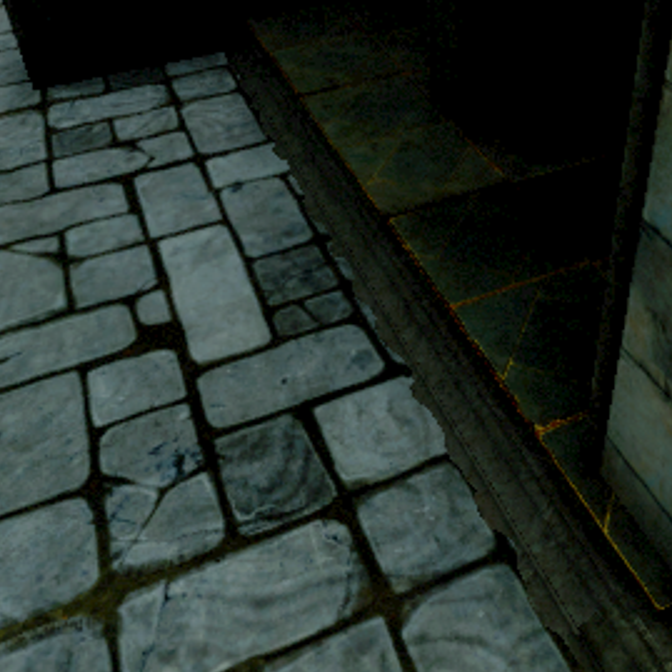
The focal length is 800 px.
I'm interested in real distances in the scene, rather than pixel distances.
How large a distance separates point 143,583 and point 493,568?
1.34 m

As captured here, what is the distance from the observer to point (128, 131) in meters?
5.92

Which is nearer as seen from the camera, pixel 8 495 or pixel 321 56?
pixel 8 495

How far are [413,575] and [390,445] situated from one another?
2.03ft

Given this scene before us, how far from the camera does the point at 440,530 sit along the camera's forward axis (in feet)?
10.9

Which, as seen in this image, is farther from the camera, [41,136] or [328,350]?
[41,136]

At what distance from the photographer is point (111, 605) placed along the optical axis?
3287mm

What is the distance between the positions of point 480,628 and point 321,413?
1205 millimetres

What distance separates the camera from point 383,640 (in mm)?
3053

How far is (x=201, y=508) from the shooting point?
353 centimetres

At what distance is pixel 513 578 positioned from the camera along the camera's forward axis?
3.14 metres

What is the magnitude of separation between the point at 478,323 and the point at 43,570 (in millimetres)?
2047

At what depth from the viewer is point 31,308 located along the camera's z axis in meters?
4.57

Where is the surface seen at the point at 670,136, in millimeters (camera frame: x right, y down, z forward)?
(887, -531, 1978)

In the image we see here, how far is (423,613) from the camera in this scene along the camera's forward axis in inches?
122

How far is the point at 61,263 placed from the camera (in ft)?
15.9

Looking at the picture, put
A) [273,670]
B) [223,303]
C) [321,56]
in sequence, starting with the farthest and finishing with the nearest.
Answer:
[321,56], [223,303], [273,670]

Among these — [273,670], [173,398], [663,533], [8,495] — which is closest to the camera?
[663,533]

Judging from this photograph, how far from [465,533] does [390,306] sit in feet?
4.36

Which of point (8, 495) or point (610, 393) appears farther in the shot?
point (8, 495)

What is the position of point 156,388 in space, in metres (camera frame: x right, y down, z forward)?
(-0.84, 0.22, 4.04)

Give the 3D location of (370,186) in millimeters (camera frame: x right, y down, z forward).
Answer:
(217, -887, 4532)

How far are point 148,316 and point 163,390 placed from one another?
22.7 inches
